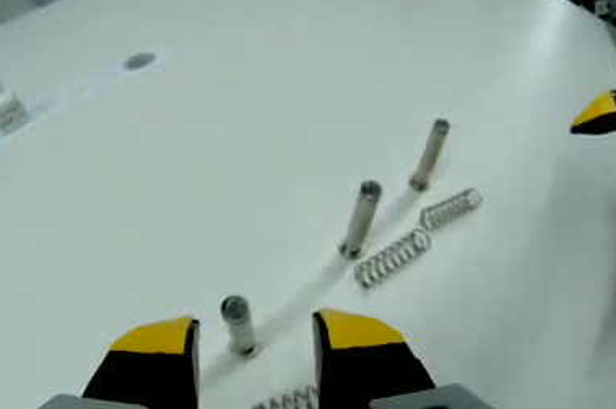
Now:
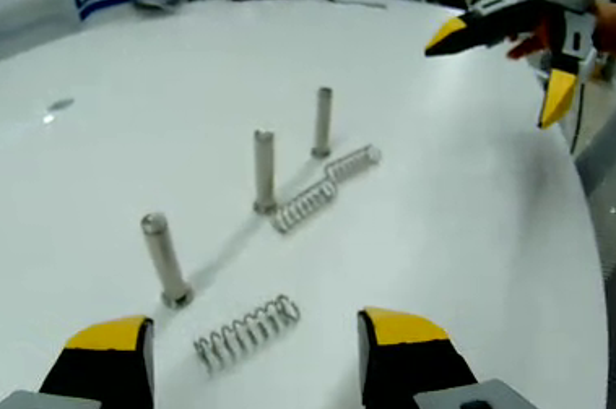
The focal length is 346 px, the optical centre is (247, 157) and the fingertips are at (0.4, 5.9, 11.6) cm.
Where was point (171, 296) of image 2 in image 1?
[239, 346]
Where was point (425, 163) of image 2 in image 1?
[522, 218]
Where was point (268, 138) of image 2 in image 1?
[374, 190]
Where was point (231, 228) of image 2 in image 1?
[312, 271]
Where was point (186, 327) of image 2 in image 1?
[248, 384]
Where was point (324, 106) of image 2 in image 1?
[436, 142]
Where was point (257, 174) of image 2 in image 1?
[352, 224]
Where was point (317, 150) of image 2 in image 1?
[416, 180]
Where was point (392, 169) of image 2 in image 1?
[490, 222]
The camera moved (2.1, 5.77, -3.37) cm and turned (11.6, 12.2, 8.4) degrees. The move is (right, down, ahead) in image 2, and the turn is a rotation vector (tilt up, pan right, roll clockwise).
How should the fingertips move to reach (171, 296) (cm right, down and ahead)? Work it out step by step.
Match in image 1: (239, 346)
Lens distortion: too large to triangulate
Depth: about 16.2 cm
Right of the camera: about -3.9 cm
Down from the camera: about 7.0 cm
From the fingertips = (right, down, depth) - fingertips = (-3.9, 7.0, 16.2) - (0.4, 5.9, 11.6) = (-4.3, 1.1, 4.6) cm
Between the fingers? no
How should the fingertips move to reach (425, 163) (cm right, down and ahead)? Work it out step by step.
Match in image 1: (522, 218)
Lens distortion: significant, but it mostly cancels in the depth
With the camera's turn undone = (522, 218) rotated by (-11.6, -12.2, -8.4) degrees = (436, 247)
Disparity in y = 247 - 163 = 84 px
Pixels from centre = 247 - 157 = 90 px
Depth = (focal length * move down - pixels from centre * move ahead) / disparity = (346 * 5.77 - 90 * (-3.37)) / 84 = (1996.42 - (-303.3)) / 84 = 2299.72 / 84 = 27.4 cm
Right of the camera: about 15.5 cm
Down from the camera: about 0.5 cm
From the fingertips = (right, down, depth) - fingertips = (15.5, 0.5, 27.4) - (0.4, 5.9, 11.6) = (15.1, -5.4, 15.8) cm
Between the fingers? no
